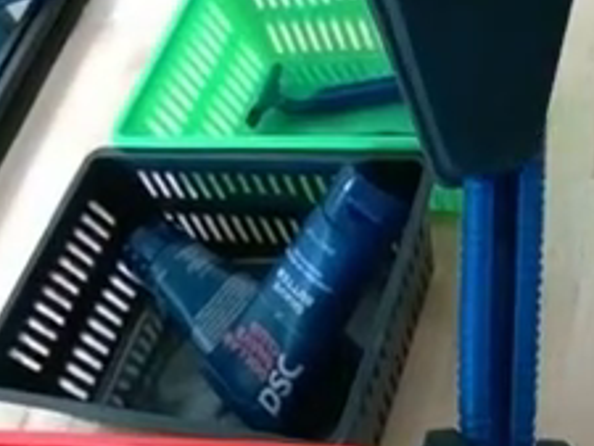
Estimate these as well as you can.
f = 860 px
Determine whether the thin dark stick seen at <318, 98> is located at a distance greater than 620 millimetres from the camera.
1) Yes 2) No
2
The green basket seen at <236, 25> — depth?
1) 424 millimetres 2) 245 millimetres
1
Give me the range from the camera to the black basket seen at <93, 275>.
1) 362 millimetres 2) 694 millimetres
1
Tell me how far into the scene the thin blue stick seen at <484, 344> sits, measured from the camera.
1) 201 millimetres 2) 404 millimetres 3) 50 millimetres 4) 100 millimetres
4
Camera distance of the spot at <183, 336>?
1) 186 millimetres 2) 342 millimetres
2
